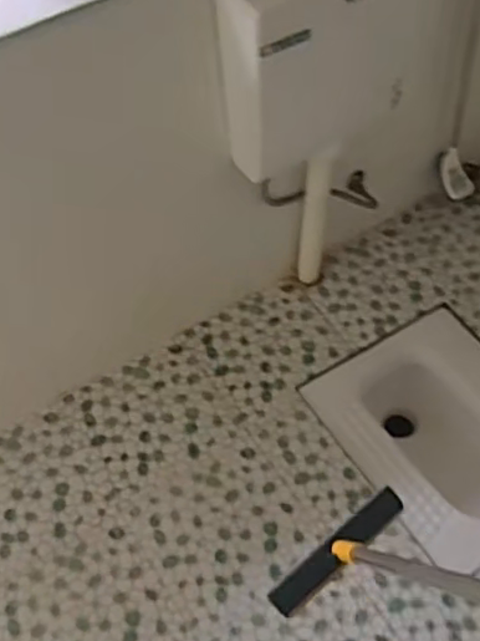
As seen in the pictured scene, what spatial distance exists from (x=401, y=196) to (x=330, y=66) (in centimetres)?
69.0

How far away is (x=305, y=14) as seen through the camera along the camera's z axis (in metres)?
1.16

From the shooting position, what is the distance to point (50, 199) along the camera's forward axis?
66.16 inches

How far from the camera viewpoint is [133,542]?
4.719 feet

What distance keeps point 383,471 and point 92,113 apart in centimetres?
95.6

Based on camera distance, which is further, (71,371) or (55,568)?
(71,371)

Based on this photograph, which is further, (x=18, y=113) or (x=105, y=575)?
(x=18, y=113)

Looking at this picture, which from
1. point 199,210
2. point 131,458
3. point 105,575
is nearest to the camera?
point 105,575

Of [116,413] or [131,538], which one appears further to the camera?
[116,413]

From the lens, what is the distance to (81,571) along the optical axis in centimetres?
140.8

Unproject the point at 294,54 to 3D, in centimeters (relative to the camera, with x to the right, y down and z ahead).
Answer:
(8.3, -40.2, 116.1)

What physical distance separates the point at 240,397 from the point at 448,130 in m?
0.78

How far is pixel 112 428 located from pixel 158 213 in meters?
0.50

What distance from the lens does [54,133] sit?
1.62m

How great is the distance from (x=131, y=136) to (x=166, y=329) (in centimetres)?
44.8

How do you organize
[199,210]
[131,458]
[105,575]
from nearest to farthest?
[105,575]
[131,458]
[199,210]

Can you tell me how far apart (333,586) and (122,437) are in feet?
1.76

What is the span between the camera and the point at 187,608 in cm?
135.5

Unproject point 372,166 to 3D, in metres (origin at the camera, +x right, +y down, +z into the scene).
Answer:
(0.309, -0.357, 1.756)

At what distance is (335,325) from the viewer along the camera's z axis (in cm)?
170.8

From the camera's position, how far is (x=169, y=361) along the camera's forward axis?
5.499ft

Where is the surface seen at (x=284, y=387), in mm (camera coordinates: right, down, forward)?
(97, 148, 1624)

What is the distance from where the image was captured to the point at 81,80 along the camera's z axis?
1.58m
